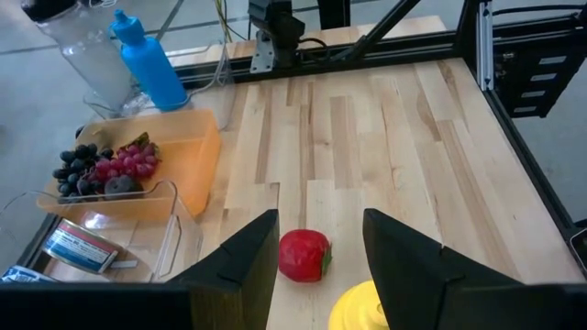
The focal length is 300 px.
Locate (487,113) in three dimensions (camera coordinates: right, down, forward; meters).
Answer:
(0.326, -0.093, 0.501)

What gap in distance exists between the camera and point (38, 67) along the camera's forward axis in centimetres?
278.6

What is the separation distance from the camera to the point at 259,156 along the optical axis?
525mm

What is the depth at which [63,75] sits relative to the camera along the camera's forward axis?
103.03 inches

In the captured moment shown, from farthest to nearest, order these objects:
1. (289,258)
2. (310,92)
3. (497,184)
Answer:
(310,92), (497,184), (289,258)

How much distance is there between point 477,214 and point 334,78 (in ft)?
1.238

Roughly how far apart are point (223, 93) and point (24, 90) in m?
2.959

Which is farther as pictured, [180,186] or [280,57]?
[280,57]

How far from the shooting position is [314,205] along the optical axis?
1.464ft

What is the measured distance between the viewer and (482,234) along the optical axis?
37.9 centimetres

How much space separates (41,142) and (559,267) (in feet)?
8.965

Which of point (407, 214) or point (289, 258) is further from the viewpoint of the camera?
point (407, 214)

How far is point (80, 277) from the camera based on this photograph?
1.413 feet

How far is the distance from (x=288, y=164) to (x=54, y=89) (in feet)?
9.605

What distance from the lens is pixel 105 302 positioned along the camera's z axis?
3.5 cm

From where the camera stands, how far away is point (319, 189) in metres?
0.462

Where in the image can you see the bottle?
[87,55]

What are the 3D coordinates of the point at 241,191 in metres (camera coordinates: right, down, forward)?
(-0.088, 0.038, 0.483)
